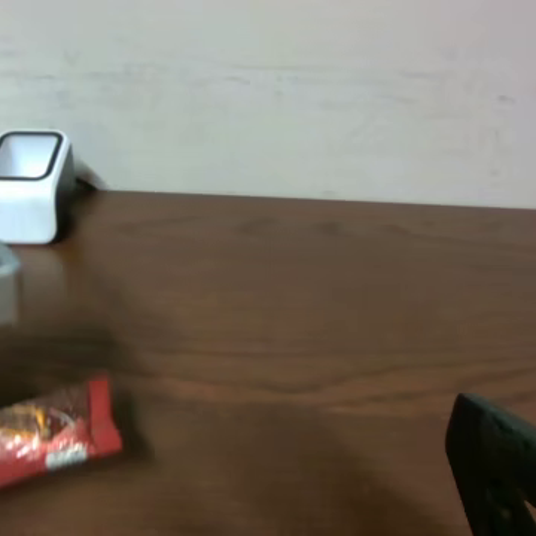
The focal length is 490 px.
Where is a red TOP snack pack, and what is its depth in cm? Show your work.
Pixel: (39, 436)
Edge pixels: (18, 403), (39, 473)
Size in pixels = sqrt((39 - 18)**2 + (473 - 403)**2) = 73 px
Physical size ~ 4.2 cm
Distance = focal length * physical size / size in pixels = 490 * 4.2 / 73 = 28.2 cm
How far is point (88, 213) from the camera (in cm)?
55.8
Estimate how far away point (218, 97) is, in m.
0.548
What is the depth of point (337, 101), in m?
0.536
